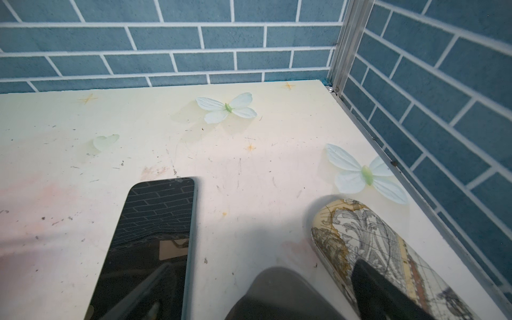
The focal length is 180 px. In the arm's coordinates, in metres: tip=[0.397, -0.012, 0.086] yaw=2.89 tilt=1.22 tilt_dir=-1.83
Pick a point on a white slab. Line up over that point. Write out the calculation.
White slab: pixel (258, 163)
Where the gripper would land: (256, 298)
Offset right in the picture ~ 0.002 m
Offset up in the picture ~ 0.143 m
Picture right, in the arm's axes = (cos(yaw), sin(yaw)) = (cos(2.89), sin(2.89)) = (-0.969, 0.249)
Picture up, in the arm's axes = (-sin(yaw), cos(yaw)) = (-0.249, -0.969)
Move = offset right * picture right + offset up * picture up = 0.002 * (-0.969, 0.249) + 0.143 * (-0.249, -0.969) = (-0.038, -0.138) m
Goal = tip + move = (0.397, -0.012) + (-0.038, -0.138) = (0.359, -0.150) m
Distance to move = sqrt((-0.038)**2 + (-0.138)**2) = 0.143 m
Lined up to begin with (within 0.02 m)? 0.143 >= 0.02, so no
